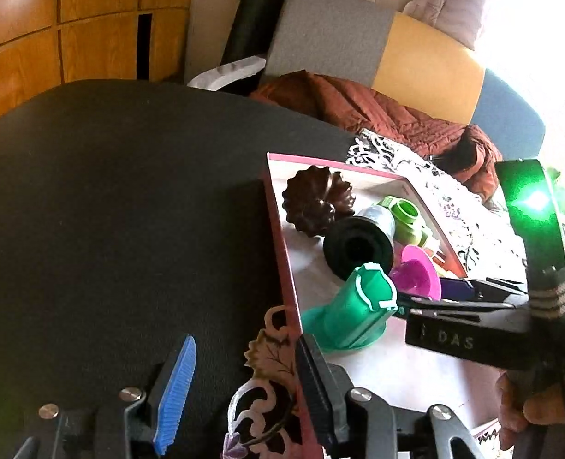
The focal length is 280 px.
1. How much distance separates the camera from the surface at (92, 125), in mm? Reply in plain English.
In this image, the depth of the surface at (92, 125) is roughly 339 mm.
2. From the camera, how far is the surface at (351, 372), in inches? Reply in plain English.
The camera sees the surface at (351, 372) at a depth of 6.9 in.
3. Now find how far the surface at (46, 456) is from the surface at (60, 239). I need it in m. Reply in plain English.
distance from the surface at (60, 239) to the surface at (46, 456) is roughly 0.217 m
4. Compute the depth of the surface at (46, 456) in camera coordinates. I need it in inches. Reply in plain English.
Looking through the camera, the surface at (46, 456) is about 1.3 in away.
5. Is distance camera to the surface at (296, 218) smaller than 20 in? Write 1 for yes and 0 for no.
1
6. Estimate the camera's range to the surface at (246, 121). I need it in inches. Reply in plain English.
The distance from the camera to the surface at (246, 121) is 16.4 in.
